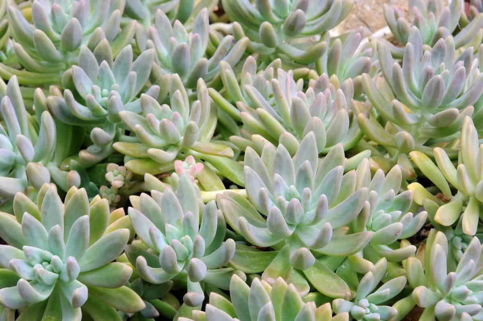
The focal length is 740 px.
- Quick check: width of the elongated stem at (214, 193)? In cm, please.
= 0.7
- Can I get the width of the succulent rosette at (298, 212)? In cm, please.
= 11.2
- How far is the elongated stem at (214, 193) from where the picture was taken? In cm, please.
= 54.7
